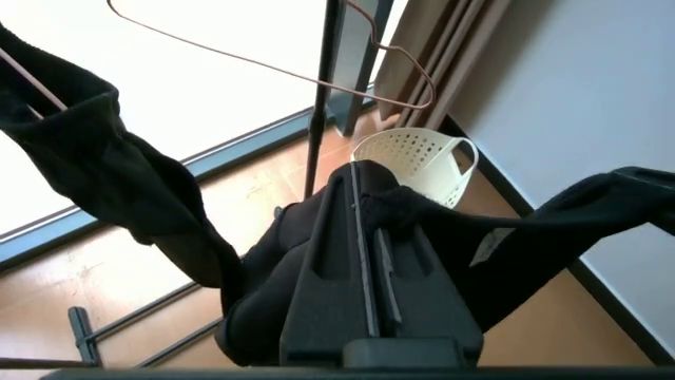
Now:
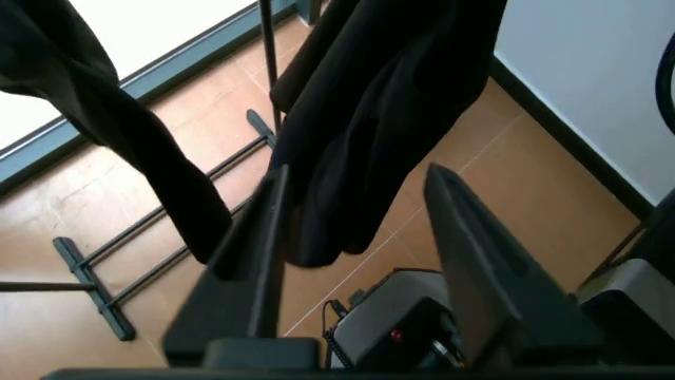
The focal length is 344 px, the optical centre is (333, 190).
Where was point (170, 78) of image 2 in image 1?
[212, 169]
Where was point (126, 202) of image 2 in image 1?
[147, 279]
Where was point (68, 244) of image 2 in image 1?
[81, 315]
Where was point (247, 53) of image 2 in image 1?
[284, 153]
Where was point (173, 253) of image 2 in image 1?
[180, 341]
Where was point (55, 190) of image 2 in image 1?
[85, 258]
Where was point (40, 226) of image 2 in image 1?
[61, 292]
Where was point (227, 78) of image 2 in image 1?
[263, 174]
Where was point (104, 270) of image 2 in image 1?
[108, 348]
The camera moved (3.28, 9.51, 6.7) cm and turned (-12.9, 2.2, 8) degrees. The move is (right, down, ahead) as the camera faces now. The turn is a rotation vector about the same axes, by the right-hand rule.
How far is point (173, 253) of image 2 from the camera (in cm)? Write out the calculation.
Same point in image 1: (180, 341)
Lens distortion: small
Without the rotation = (180, 341) rotated by (12.9, -2.2, -8) degrees = (192, 276)
Disparity in y = 276 - 253 = 23 px
Pixels from centre = 276 - 190 = 86 px
Depth = (focal length × move down - pixels from centre × move ahead) / disparity = (344 × 9.51 - 86 × 6.7) / 23 = (3271.44 - 576.2) / 23 = 2695.24 / 23 = 117.2 cm
